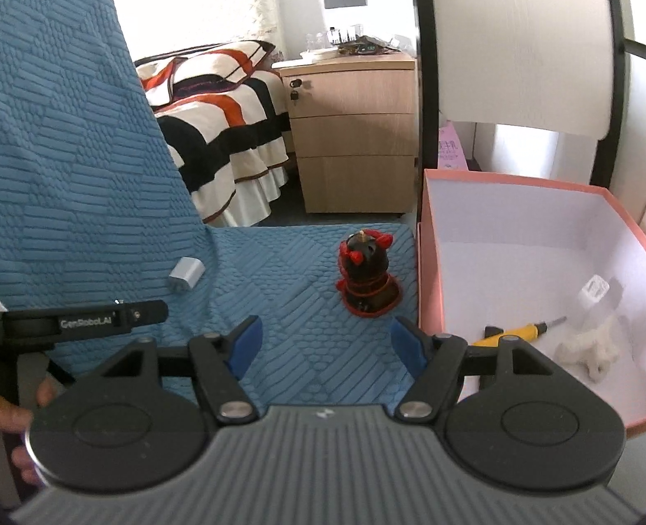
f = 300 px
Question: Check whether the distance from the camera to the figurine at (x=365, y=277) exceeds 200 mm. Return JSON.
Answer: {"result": true}

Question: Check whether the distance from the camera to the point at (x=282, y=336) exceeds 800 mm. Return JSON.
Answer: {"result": false}

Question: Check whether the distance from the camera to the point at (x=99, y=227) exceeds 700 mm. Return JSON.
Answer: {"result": false}

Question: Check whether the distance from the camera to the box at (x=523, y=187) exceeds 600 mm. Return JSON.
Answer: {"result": false}

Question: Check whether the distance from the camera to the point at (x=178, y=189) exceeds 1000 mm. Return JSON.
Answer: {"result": false}

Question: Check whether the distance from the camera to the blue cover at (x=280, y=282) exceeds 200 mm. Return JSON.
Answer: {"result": true}

